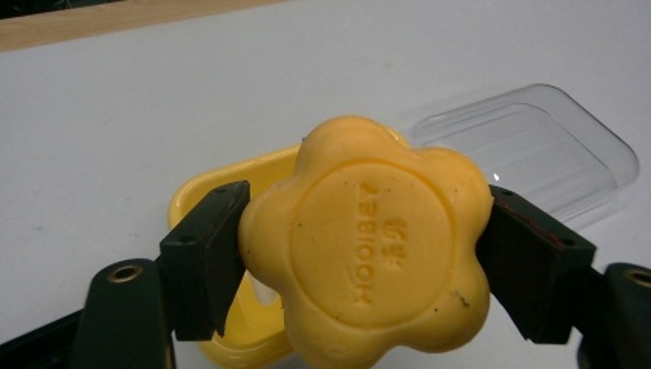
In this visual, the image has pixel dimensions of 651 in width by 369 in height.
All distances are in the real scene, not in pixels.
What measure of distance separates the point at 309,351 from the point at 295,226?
2.6 centimetres

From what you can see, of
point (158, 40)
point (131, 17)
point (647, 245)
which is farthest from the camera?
point (131, 17)

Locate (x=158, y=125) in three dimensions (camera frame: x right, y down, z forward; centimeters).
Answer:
(-11.4, -4.0, 22.8)

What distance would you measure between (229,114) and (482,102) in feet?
0.633

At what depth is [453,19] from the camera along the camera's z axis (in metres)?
0.324

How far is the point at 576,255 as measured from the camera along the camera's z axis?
2.58 inches

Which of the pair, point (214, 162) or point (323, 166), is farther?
point (214, 162)

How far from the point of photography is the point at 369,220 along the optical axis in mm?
69

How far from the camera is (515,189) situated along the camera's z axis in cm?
21.4

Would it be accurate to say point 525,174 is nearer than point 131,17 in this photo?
Yes

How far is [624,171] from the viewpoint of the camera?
0.746 feet

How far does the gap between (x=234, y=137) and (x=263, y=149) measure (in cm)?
2.3

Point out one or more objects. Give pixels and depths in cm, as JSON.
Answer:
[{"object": "yellow flower-shaped soap", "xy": [369, 246], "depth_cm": 6.9}]

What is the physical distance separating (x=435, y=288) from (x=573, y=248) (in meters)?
0.028

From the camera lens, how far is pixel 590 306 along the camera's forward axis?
0.065 m

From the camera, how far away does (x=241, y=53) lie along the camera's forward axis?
0.905ft

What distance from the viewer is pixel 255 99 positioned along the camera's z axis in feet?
0.811

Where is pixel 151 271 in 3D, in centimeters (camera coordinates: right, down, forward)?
(-3.4, 1.7, 6.5)
